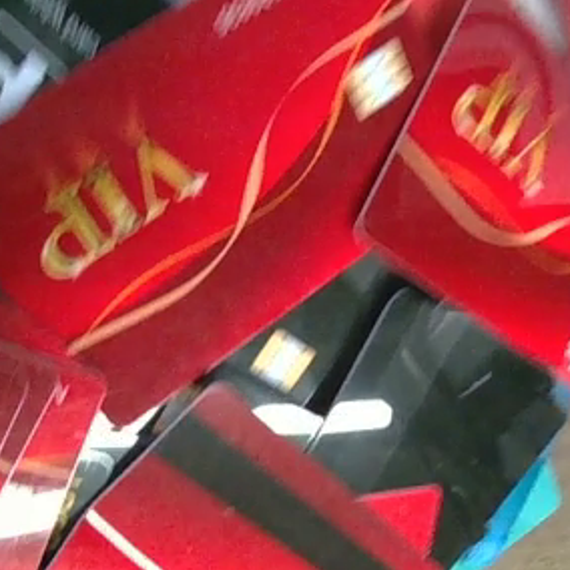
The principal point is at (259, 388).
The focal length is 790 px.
Q: Using a camera-centered coordinate system with x right, y down, z forward, where is the red card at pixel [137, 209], in metres?
A: -0.020, -0.029, 0.129
